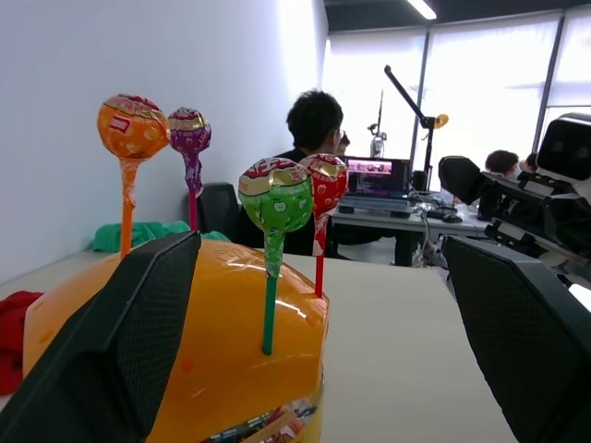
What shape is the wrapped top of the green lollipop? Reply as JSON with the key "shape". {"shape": "round"}
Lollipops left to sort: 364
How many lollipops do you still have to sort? 364 lollipops
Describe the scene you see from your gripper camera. Four wrapped lollipops stand upright in a shiny orange holder on a pale table, seen between two black gripper fingers. Behind them, people sit at desks in a bright room with large windows, and a laptop is open on one desk. Part of a robot arm is visible on the right.
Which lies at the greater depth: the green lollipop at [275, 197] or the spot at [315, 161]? The spot at [315, 161].
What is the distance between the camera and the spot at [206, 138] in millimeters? Roughly 233 millimetres.
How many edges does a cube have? A cube has 12 edges.
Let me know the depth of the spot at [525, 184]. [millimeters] Roughly 263 millimetres.
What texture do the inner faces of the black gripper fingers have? Fine ridges
